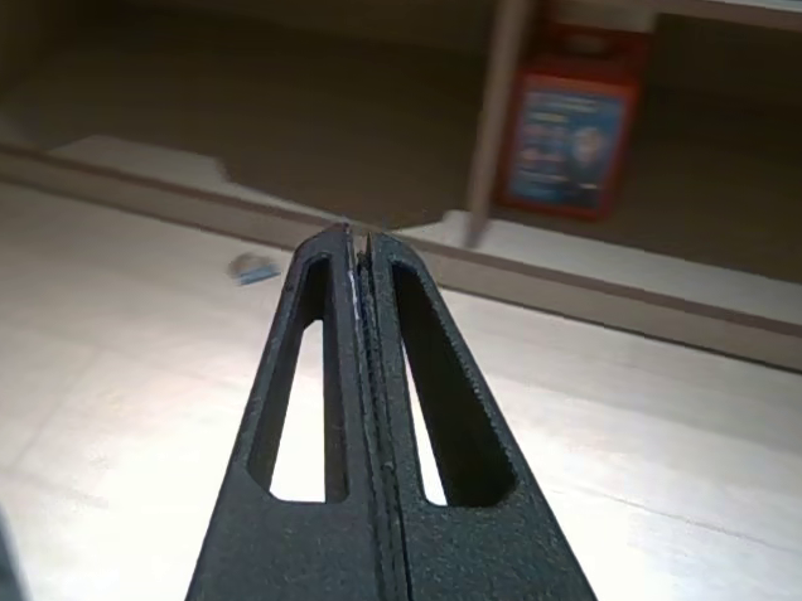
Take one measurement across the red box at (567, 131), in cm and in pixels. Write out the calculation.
True span ≈ 22.6 cm
Edge pixels: (549, 212), (592, 28)
Span in pixels = sqrt((592 - 549)^2 + (212 - 28)^2) = 189 px
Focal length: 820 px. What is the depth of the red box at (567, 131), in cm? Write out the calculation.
Distance = focal length * true span / span in pixels = 820 * 22.6 / 189 = 98.1 cm
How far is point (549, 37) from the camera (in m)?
0.987
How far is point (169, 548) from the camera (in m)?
0.811
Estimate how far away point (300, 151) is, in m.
1.146
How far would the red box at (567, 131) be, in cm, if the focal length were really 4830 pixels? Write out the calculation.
Distance = focal length * true span / span in pixels = 4830 * 22.6 / 189 = 577.6 cm
